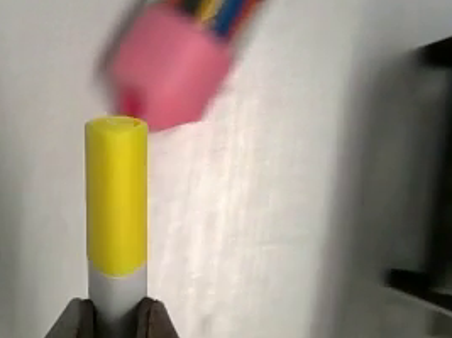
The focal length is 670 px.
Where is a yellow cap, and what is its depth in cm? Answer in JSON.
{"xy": [115, 141], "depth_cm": 12.5}
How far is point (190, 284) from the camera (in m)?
0.290
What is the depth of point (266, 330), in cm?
29.7
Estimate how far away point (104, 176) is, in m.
0.129
